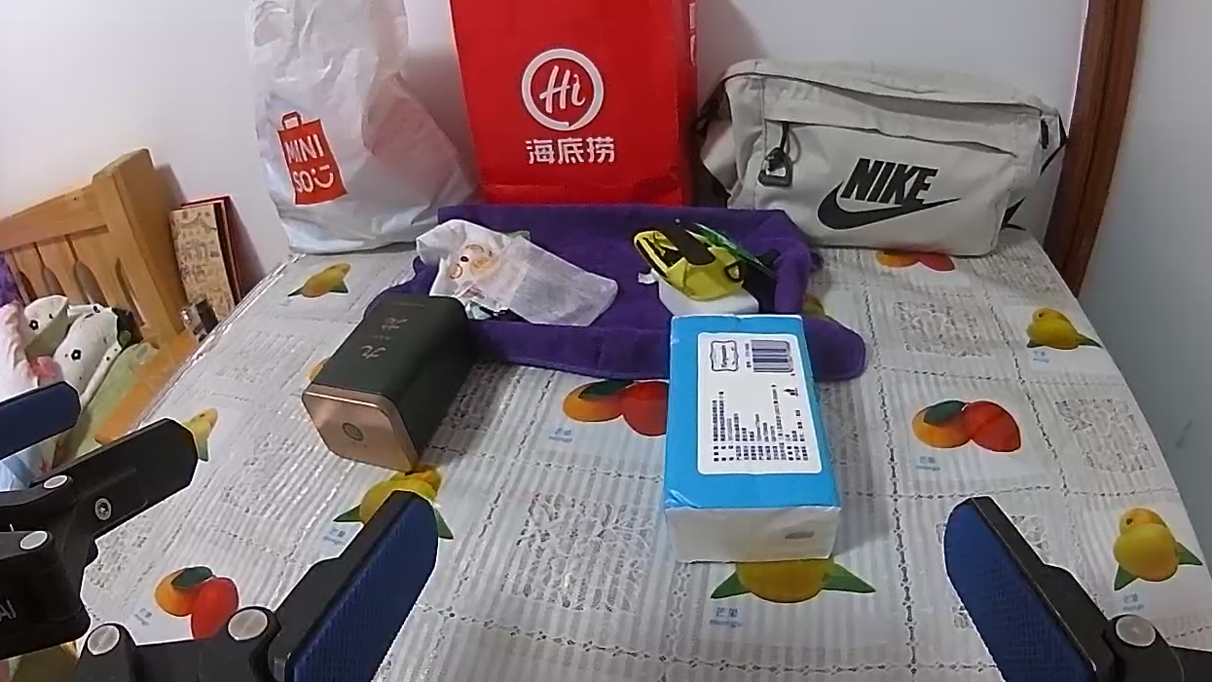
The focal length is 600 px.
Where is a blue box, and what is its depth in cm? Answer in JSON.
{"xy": [747, 461], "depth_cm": 30.2}
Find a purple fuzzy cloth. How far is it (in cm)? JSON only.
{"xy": [628, 342], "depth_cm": 42.7}
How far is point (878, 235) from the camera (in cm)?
57.4
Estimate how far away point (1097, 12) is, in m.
0.52
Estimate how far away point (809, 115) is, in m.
0.54
